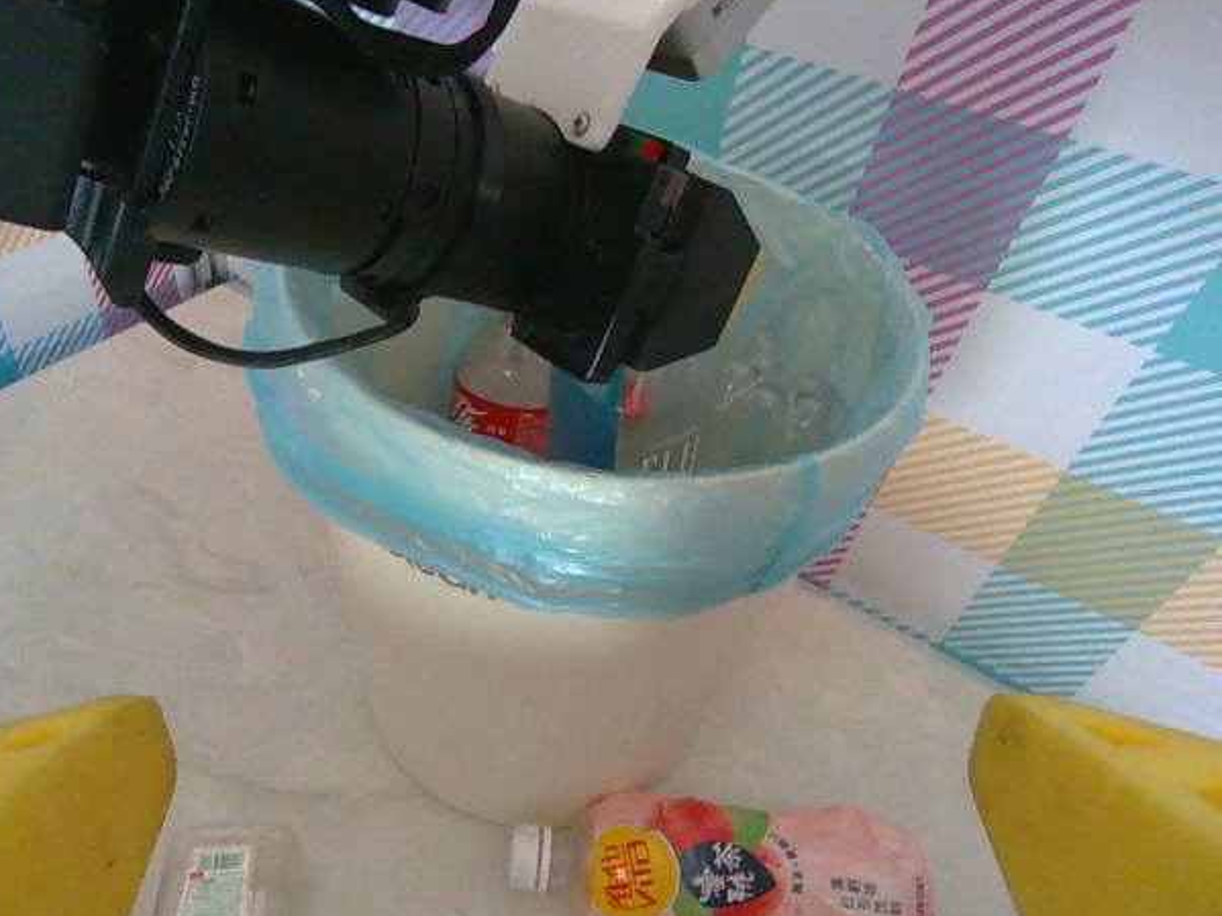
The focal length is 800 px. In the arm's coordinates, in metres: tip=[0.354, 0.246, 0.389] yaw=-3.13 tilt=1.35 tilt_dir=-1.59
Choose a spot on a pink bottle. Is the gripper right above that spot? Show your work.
Pink bottle: at (647, 857)
Going straight down, the gripper lands: below the image
Offset right in the image ≈ 0.078 m
Offset up in the image ≈ 0.117 m
Image right, in the arm's axes = (cos(yaw), sin(yaw)) = (cos(-3.13), sin(-3.13)) = (-1.000, -0.012)
Image up, in the arm's axes = (-sin(yaw), cos(yaw)) = (0.012, -1.000)
Move = offset right × image right + offset up × image up = 0.078 × (-1.000, -0.012) + 0.117 × (0.012, -1.000) = (-0.077, -0.118) m
Target = tip + move = (0.354, 0.246) + (-0.077, -0.118) = (0.277, 0.128) m
Length of the move = √((-0.077)² + (-0.118)²) = 0.141 m
Lined up (within 0.02 m)? 0.141 ≥ 0.02, so no
